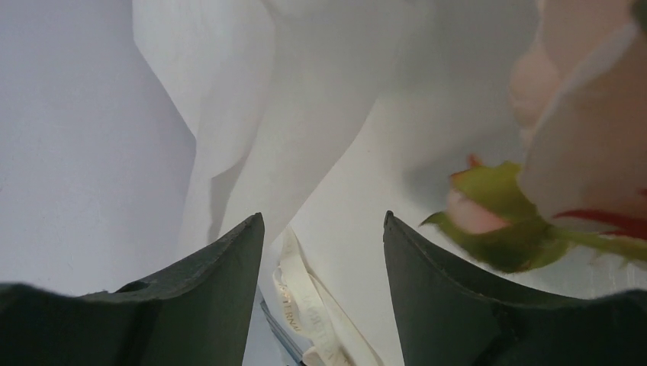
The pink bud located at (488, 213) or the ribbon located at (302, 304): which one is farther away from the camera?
The ribbon
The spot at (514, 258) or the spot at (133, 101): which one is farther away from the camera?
The spot at (133, 101)
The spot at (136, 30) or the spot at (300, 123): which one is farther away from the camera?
The spot at (136, 30)
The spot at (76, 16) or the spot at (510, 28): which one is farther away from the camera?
The spot at (76, 16)
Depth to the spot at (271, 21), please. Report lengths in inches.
About 7.6 inches
